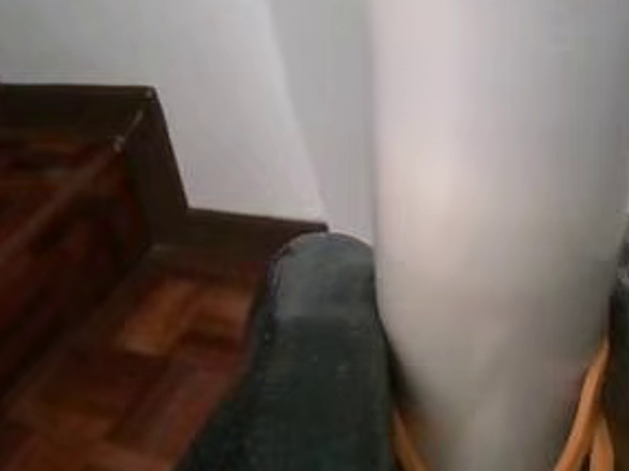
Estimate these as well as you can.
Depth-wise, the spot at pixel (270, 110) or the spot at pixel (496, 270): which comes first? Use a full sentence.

Of the spot at pixel (270, 110) and the spot at pixel (496, 270), the one in front from the camera's view is the spot at pixel (496, 270).

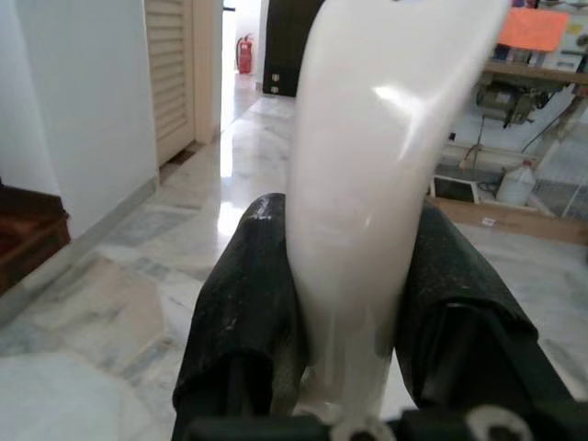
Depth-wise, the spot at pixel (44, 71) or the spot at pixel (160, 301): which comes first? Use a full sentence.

Of the spot at pixel (44, 71) and the spot at pixel (160, 301), the one in front from the camera's view is the spot at pixel (44, 71).

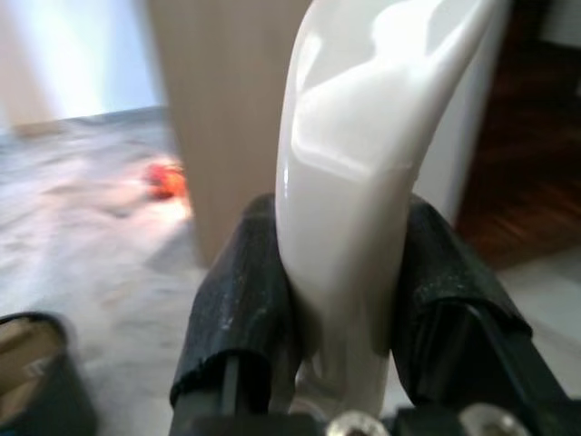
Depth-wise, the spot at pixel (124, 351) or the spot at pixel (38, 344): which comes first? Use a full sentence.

Of the spot at pixel (124, 351) and the spot at pixel (38, 344), the one in front from the camera's view is the spot at pixel (38, 344).

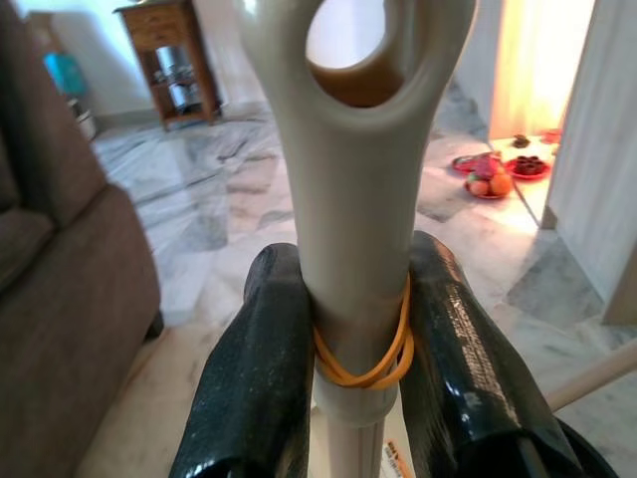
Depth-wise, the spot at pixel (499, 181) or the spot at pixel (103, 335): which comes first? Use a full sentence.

Of the spot at pixel (499, 181) and the spot at pixel (103, 335), the one in front from the camera's view is the spot at pixel (103, 335).

